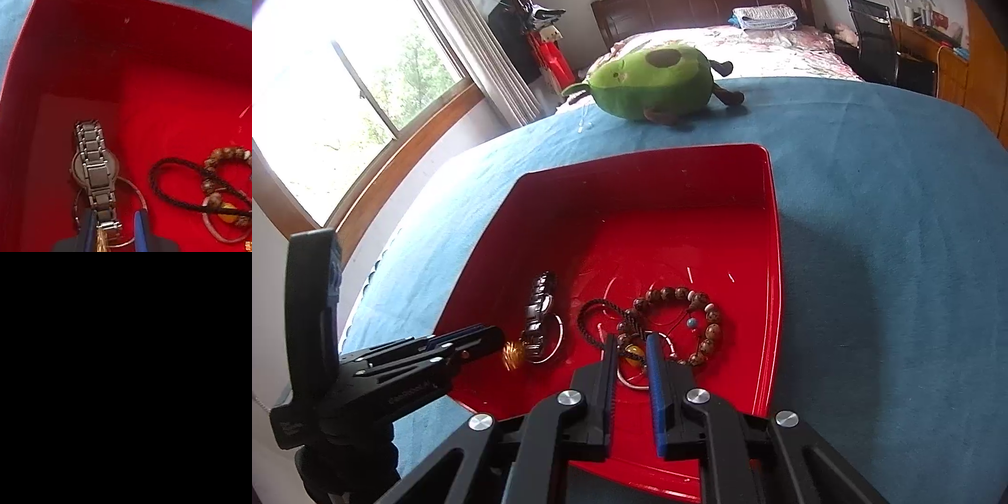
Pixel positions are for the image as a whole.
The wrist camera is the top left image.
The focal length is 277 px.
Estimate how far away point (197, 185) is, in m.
0.21
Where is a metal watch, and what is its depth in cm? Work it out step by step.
Pixel: (94, 166)
Edges: (83, 188), (118, 171)
Span in the image = sqrt((118 - 83)**2 + (188 - 171)**2) = 39 px
Actual span ~ 2.6 cm
Distance = focal length * actual span / span in the image = 277 * 2.6 / 39 = 18.5 cm
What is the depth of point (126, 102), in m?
0.23
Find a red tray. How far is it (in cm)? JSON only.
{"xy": [6, 107], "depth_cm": 13.7}
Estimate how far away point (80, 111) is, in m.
0.21
